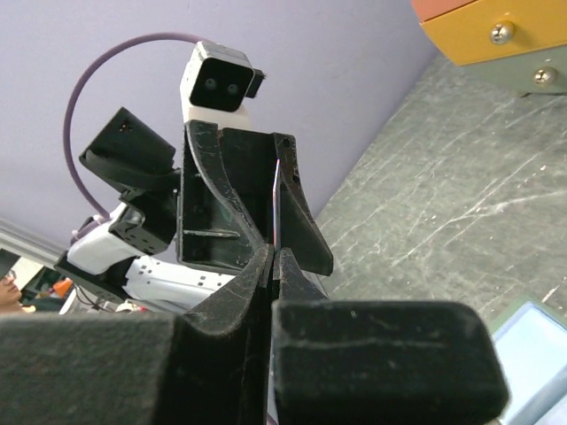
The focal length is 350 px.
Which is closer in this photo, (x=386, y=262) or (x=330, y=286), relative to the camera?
(x=386, y=262)

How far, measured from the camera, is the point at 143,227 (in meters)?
0.363

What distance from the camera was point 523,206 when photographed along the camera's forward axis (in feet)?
1.281

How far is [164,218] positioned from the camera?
0.368 metres

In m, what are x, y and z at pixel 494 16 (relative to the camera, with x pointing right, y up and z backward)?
(0.212, 0.201, -0.357)

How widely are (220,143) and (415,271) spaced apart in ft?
1.127

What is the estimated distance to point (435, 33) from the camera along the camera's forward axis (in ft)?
1.428

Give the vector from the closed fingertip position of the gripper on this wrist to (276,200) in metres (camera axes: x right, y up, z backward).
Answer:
(-0.006, 0.023, -0.084)

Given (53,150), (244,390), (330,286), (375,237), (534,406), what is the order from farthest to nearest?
(53,150), (330,286), (375,237), (534,406), (244,390)

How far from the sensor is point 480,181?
460 millimetres

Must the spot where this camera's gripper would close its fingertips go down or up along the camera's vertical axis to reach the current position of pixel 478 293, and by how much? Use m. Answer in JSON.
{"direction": "down", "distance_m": 0.075}

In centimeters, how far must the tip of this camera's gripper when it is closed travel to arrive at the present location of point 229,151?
11.7

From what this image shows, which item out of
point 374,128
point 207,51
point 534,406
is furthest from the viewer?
point 374,128

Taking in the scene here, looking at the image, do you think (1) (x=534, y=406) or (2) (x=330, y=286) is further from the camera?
(2) (x=330, y=286)

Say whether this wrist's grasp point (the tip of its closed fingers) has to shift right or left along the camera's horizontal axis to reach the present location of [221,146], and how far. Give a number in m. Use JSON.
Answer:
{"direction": "left", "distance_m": 0.045}

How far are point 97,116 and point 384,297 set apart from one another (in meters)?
0.601

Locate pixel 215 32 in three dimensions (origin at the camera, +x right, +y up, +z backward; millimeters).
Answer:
(-143, 341, -664)

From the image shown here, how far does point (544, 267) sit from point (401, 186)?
285 mm

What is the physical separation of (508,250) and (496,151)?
15.5 centimetres

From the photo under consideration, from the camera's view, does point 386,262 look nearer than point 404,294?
No

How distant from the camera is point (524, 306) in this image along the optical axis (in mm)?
331

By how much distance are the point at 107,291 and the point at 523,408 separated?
53.8 centimetres

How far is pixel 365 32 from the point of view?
71.7cm

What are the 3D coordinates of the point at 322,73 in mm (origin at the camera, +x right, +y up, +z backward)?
(69, 286, -729)

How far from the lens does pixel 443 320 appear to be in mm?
33

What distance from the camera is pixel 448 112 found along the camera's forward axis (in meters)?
0.597

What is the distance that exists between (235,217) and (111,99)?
1.856 feet
